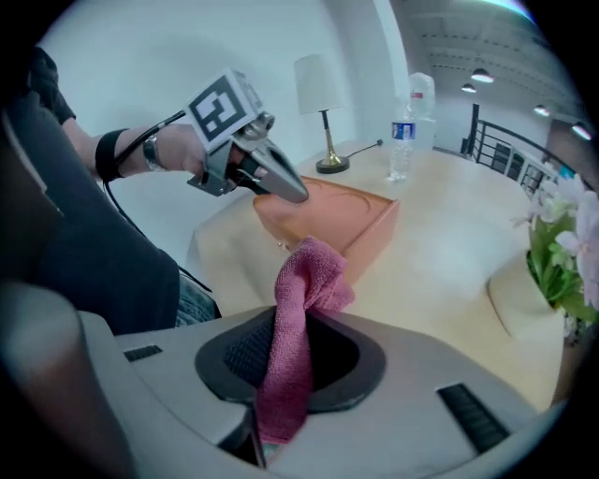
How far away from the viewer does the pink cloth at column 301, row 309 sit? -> 3.7 in.
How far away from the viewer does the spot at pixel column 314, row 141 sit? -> 25.8 in.
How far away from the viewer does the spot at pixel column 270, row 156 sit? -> 6.6 in.
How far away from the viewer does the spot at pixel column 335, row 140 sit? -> 29.1 in.
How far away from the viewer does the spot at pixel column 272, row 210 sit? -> 10.1 in.
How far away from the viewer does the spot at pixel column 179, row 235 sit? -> 17.2 in.
